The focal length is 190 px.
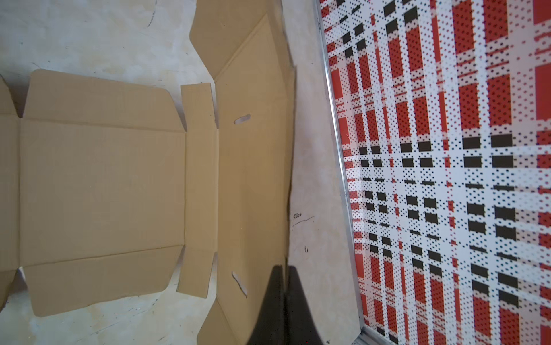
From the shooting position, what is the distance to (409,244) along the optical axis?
0.45 m

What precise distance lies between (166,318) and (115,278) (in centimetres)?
10.2

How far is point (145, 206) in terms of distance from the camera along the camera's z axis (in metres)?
0.23

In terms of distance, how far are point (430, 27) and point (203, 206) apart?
45.4 cm

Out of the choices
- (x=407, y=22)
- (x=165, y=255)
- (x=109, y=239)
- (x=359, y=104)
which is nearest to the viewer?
(x=109, y=239)

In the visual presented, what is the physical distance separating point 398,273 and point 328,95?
1.474 feet

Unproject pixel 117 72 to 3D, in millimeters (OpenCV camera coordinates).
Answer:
(-204, -112, 242)

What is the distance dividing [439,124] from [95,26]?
1.755 ft

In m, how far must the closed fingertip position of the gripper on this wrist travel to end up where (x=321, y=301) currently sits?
0.43

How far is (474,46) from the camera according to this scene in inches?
11.63

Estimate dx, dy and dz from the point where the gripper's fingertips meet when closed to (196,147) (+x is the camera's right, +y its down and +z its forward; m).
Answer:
(-0.101, -0.074, 0.143)

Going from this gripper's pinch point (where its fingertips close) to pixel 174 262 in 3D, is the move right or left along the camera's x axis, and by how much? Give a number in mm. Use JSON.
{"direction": "left", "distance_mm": 131}

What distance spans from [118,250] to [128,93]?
6.44 inches

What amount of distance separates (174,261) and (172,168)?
0.11 m

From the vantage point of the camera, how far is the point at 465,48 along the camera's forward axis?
0.30 m

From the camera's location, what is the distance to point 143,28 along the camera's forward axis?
0.847ft

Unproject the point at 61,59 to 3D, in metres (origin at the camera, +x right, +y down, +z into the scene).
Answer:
(-0.243, -0.113, 0.215)

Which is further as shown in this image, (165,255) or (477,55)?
(477,55)

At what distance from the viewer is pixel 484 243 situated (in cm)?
33.8

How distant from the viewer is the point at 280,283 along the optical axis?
79 mm

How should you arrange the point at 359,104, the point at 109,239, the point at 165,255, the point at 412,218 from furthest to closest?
the point at 359,104 > the point at 412,218 > the point at 165,255 > the point at 109,239

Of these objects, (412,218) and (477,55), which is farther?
(412,218)

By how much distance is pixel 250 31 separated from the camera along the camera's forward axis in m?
0.13

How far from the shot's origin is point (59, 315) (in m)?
0.21

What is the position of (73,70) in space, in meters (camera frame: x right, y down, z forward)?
(-0.235, -0.104, 0.220)

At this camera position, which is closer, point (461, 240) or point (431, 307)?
point (461, 240)

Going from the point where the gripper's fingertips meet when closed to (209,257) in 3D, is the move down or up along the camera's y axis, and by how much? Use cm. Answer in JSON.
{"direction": "down", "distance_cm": 5.1}
